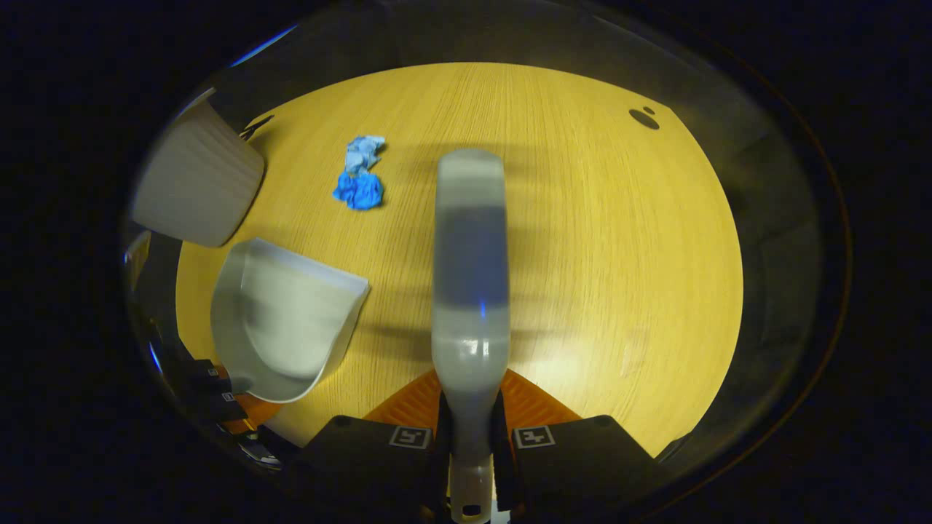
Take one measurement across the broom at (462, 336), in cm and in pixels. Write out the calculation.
Real span ≈ 3.7 cm
Opposite edges: (432, 336), (510, 336)
Span in the image = 510 − 432 = 78 px
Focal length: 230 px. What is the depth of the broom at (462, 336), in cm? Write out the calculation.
Distance = focal length × real span ÷ span in the image = 230 × 3.7 ÷ 78 = 10.9 cm
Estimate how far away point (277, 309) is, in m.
0.195
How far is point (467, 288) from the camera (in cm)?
10.5
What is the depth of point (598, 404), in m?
0.158
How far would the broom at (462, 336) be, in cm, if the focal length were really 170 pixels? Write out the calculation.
Distance = focal length × real span ÷ span in the image = 170 × 3.7 ÷ 78 = 8.1 cm
